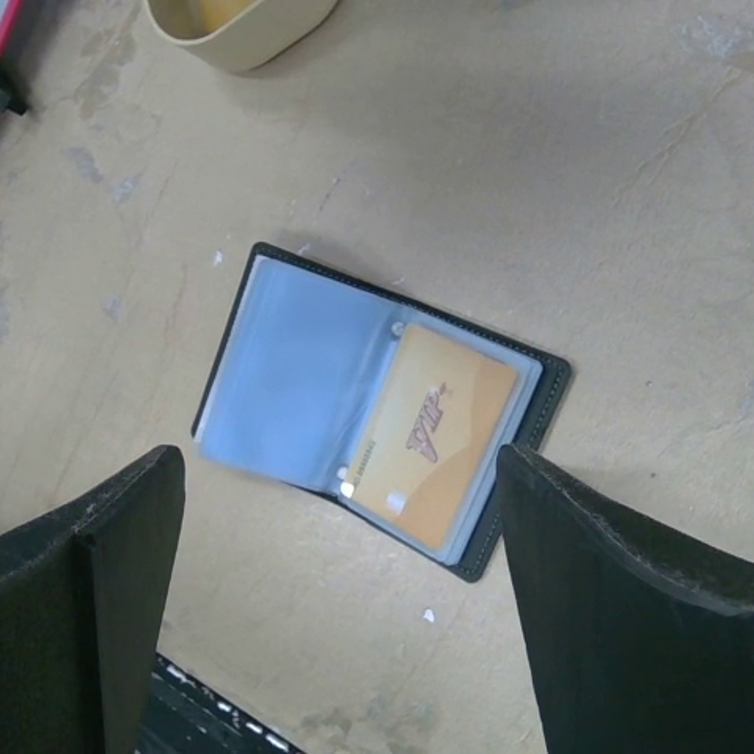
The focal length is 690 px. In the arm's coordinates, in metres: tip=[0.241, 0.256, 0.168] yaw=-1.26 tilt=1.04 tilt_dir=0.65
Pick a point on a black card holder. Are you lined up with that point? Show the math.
Black card holder: at (539, 415)
Where the gripper would land, going straight down: (527, 443)
Offset right in the picture ~ 0.006 m
Offset up in the picture ~ 0.013 m
Picture right, in the arm's axes = (cos(yaw), sin(yaw)) = (cos(-1.26), sin(-1.26)) = (0.306, -0.952)
Picture up, in the arm's axes = (-sin(yaw), cos(yaw)) = (0.952, 0.306)
Move = offset right * picture right + offset up * picture up = 0.006 * (0.306, -0.952) + 0.013 * (0.952, 0.306) = (0.014, -0.002) m
New position = tip + move = (0.241, 0.256) + (0.014, -0.002) = (0.255, 0.254) m
Length of the move = sqrt(0.014**2 + (-0.002)**2) = 0.014 m
Lined up (within 0.02 m)? 0.014 < 0.02, so yes
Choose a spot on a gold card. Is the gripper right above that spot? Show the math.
Gold card: at (442, 401)
Where the gripper would land, going straight down: (527, 443)
Offset right in the picture ~ -0.033 m
Offset up in the picture ~ 0.019 m
Picture right, in the arm's axes = (cos(yaw), sin(yaw)) = (cos(-1.26), sin(-1.26)) = (0.306, -0.952)
Picture up, in the arm's axes = (-sin(yaw), cos(yaw)) = (0.952, 0.306)
Move = offset right * picture right + offset up * picture up = -0.033 * (0.306, -0.952) + 0.019 * (0.952, 0.306) = (0.008, 0.037) m
New position = tip + move = (0.241, 0.256) + (0.008, 0.037) = (0.249, 0.293) m
Length of the move = sqrt(0.008**2 + 0.037**2) = 0.038 m
Lined up (within 0.02 m)? 0.038 >= 0.02, so no
